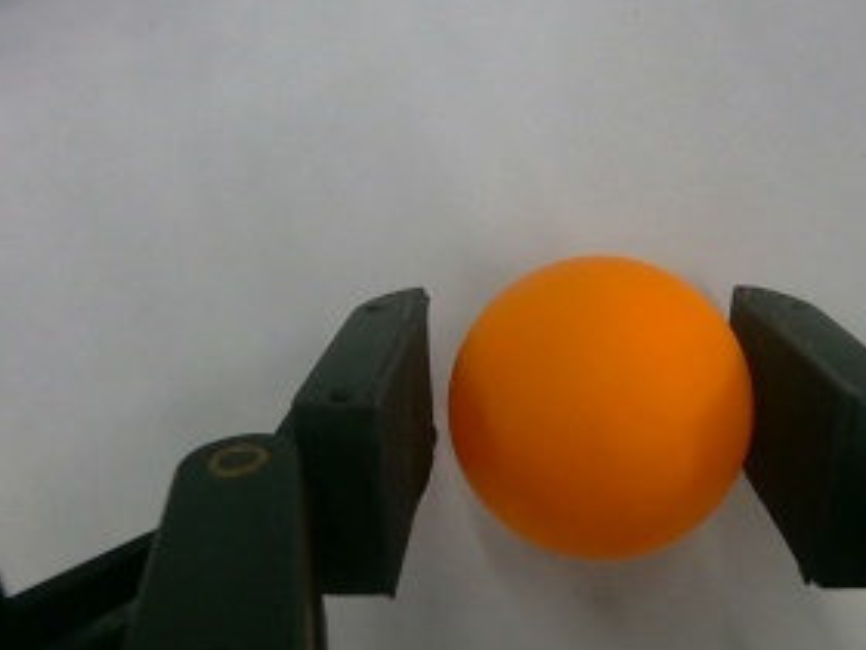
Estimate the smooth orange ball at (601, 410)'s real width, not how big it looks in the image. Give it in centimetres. 3.7 cm
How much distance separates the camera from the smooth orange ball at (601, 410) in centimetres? 7.6 cm
